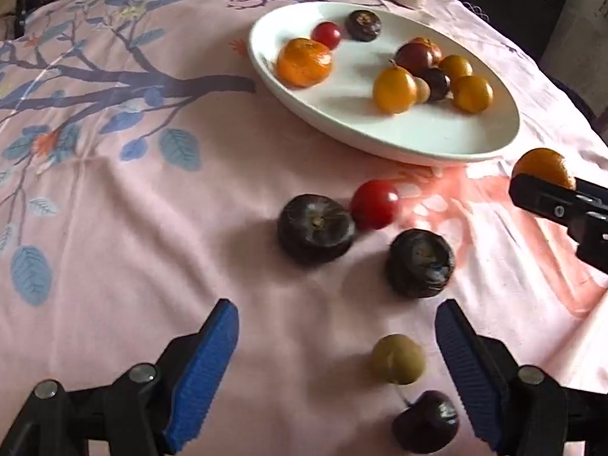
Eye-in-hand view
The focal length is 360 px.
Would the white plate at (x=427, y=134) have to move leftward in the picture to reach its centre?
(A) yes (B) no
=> A
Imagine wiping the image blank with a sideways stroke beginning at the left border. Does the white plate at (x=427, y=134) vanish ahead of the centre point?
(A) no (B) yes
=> A
